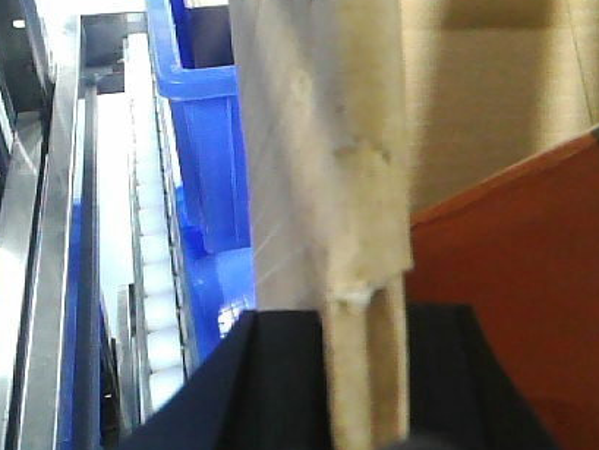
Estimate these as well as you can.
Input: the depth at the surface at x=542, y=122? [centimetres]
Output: 30.6 centimetres.
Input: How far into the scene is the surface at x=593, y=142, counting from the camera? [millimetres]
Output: It's 135 millimetres away.
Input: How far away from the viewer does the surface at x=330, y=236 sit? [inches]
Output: Close to 3.6 inches.
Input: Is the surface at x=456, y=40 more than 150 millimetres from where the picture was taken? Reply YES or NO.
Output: YES
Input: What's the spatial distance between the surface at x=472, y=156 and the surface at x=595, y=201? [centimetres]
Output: I get 15.7 centimetres.
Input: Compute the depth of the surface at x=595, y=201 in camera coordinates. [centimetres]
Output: 14.1 centimetres.
